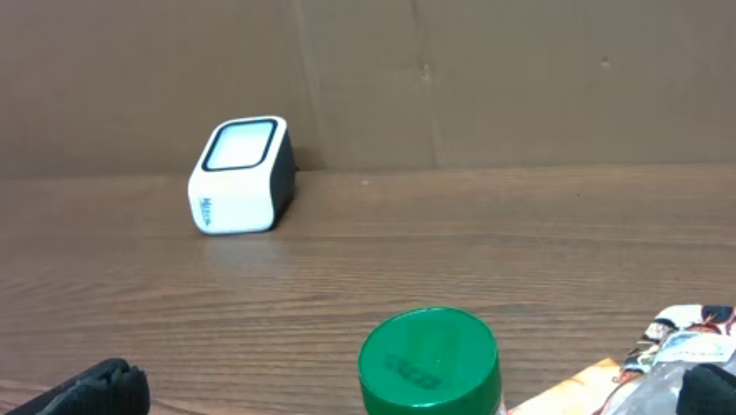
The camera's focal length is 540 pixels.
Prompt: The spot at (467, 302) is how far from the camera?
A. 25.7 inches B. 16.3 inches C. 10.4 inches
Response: B. 16.3 inches

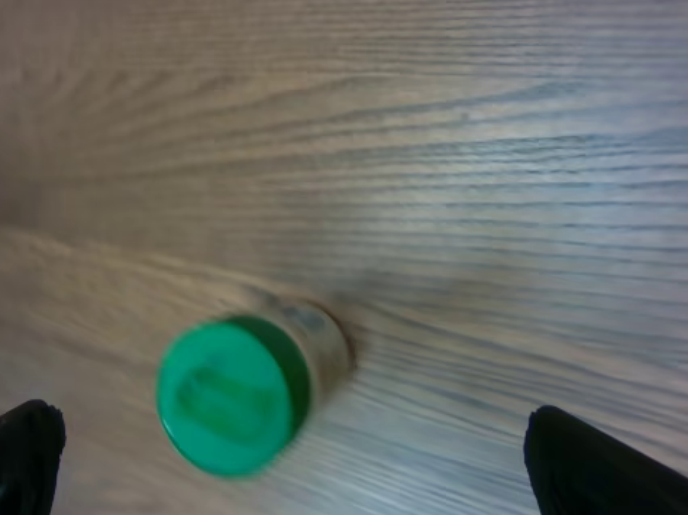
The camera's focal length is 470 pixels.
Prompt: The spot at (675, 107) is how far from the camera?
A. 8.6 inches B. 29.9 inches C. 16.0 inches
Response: A. 8.6 inches

